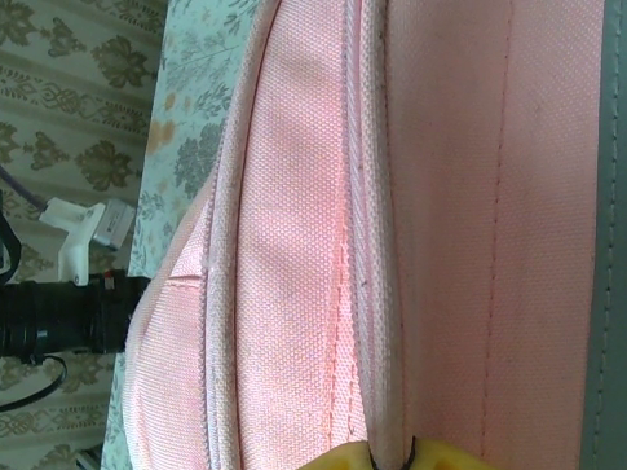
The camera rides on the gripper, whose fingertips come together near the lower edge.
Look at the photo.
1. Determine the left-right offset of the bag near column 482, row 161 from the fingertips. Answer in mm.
Just about 22 mm right.
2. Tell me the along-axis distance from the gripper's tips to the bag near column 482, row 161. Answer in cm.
About 4.3 cm, forward only.
